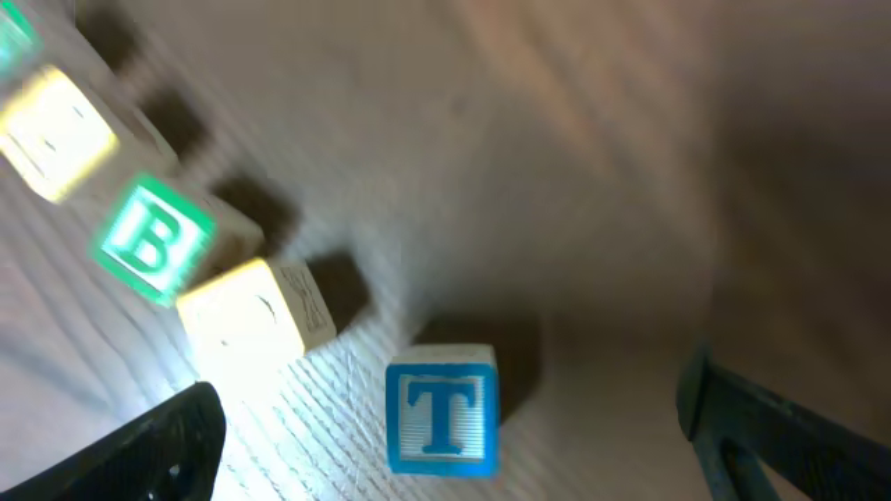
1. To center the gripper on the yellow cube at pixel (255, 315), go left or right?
Left
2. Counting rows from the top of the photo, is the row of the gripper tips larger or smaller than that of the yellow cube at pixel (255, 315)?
Larger
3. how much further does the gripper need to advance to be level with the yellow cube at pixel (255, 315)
~0.035 meters
